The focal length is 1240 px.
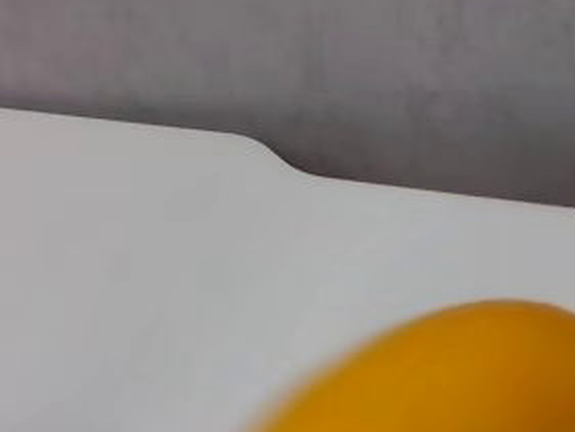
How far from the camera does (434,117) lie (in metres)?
0.577

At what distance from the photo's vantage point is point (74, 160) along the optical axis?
0.663m

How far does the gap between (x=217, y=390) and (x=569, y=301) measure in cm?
14.0

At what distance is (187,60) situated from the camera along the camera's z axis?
2.077 ft

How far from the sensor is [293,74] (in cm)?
60.3

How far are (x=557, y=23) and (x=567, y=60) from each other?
0.017m

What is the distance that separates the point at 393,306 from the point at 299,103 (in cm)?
14.6

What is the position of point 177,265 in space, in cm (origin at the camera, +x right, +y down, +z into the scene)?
(-5.0, 2.2, 56.3)

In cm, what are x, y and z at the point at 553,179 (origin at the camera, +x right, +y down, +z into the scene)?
(11.8, -1.6, 56.6)

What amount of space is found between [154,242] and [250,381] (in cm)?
12.1

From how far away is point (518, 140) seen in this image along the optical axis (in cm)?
56.2

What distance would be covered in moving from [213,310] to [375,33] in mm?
144

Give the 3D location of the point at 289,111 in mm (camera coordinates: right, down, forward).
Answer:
(1, -51, 620)

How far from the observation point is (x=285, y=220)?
575mm

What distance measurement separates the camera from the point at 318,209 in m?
0.575

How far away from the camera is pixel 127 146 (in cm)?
66.2

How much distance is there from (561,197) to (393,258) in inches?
3.53

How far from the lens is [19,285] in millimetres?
576
